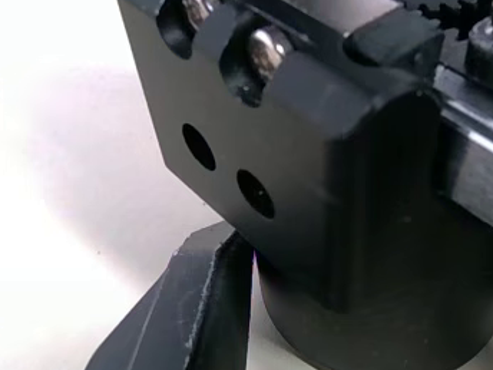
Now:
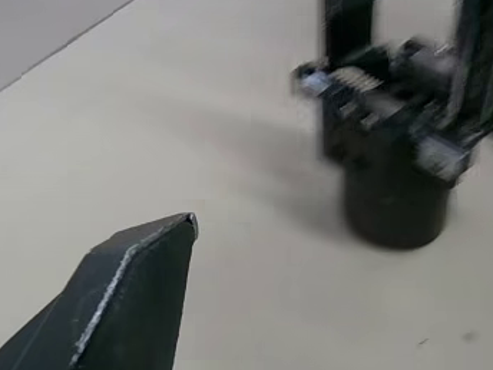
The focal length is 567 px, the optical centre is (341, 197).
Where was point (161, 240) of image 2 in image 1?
on the gripper
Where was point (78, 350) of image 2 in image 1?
on the gripper
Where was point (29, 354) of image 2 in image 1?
on the gripper
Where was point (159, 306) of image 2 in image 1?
on the gripper
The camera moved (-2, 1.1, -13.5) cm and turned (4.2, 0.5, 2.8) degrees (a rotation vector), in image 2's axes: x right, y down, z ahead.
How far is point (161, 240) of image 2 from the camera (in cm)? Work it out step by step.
Match in image 1: it moves with the camera, so can't triangulate
Depth by eye ~ 8.1 cm
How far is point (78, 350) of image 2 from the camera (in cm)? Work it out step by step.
Match in image 1: it moves with the camera, so can't triangulate
Depth by eye ~ 6.1 cm
